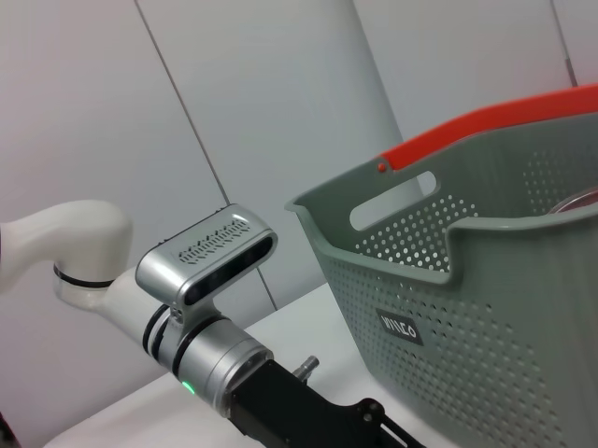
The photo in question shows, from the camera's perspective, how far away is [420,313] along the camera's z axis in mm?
368

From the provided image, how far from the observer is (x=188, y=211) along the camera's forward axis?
81.6 centimetres

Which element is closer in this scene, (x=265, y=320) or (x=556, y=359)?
(x=556, y=359)

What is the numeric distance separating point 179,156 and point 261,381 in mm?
467

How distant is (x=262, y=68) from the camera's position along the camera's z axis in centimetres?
83.8

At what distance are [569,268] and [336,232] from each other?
339 millimetres

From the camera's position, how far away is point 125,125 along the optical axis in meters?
0.775

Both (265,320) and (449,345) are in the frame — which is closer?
(449,345)

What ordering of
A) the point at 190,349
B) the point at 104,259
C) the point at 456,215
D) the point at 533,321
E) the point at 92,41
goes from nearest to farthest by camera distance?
the point at 533,321 → the point at 190,349 → the point at 104,259 → the point at 456,215 → the point at 92,41

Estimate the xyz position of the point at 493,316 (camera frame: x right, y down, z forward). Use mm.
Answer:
(101, 49, 304)

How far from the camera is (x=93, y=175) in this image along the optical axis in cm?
76.5

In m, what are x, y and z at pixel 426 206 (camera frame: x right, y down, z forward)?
(0.134, -0.021, 0.623)

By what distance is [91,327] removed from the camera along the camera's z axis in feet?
2.550

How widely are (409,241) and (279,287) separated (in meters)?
0.314

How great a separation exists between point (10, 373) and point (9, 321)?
6.9 cm

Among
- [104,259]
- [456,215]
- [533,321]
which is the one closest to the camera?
[533,321]

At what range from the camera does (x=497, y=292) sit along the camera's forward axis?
0.952ft

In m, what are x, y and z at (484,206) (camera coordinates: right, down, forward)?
(0.199, -0.021, 0.630)

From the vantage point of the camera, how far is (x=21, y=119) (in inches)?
28.66

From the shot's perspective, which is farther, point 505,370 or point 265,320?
point 265,320

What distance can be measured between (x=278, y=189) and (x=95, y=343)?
13.35 inches

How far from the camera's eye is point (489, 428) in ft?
1.197

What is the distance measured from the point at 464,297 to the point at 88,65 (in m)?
0.627
